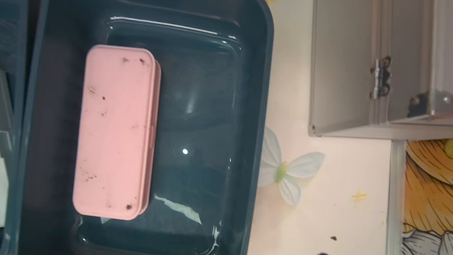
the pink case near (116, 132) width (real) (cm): 9.2
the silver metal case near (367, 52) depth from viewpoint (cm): 17.3
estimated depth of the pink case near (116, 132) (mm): 242
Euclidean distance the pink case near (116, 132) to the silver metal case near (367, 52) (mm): 279
